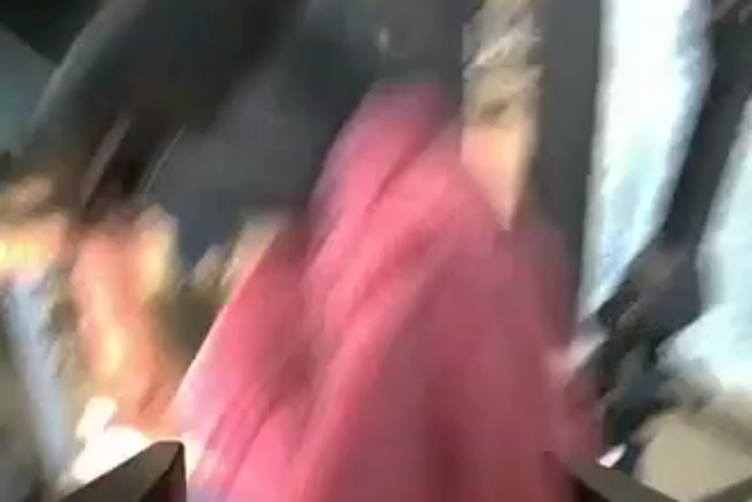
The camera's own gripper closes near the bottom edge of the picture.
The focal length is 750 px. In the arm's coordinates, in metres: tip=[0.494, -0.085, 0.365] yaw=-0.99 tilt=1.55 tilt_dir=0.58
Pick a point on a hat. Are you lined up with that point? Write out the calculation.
Hat: pixel (410, 422)
Spot straight below the gripper: (380, 486)
Offset right in the image ≈ 0.004 m
Offset up in the image ≈ -0.011 m (measured parallel to the ground, though from here the point appears above the landing spot)
Image right, in the arm's axes = (cos(yaw), sin(yaw)) = (cos(-0.99), sin(-0.99)) = (0.549, -0.836)
Image up, in the arm's axes = (-sin(yaw), cos(yaw)) = (0.836, 0.549)
Move = offset right × image right + offset up × image up = 0.004 × (0.549, -0.836) + (-0.011) × (0.836, 0.549) = (-0.007, -0.009) m
Goal = tip + move = (0.494, -0.085) + (-0.007, -0.009) = (0.487, -0.094) m
Length of the move = √((-0.007)² + (-0.009)²) = 0.011 m
Lined up (within 0.02 m)? 0.011 < 0.02, so yes
